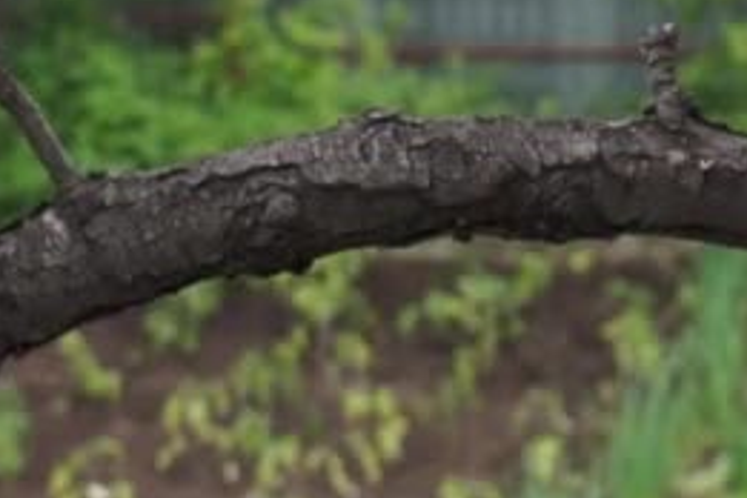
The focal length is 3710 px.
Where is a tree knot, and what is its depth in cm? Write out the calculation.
Position in the image: (665, 75)
Opposite edges: (656, 27), (674, 127)
Apparent span = √((674 - 656)² + (127 - 27)²) = 102 px
Actual span ≈ 3.2 cm
Distance from the camera = focal length · actual span / apparent span = 3710 · 3.2 / 102 = 116.4 cm
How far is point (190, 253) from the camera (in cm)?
110.7
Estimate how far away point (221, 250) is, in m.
1.110
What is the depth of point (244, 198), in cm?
110.7
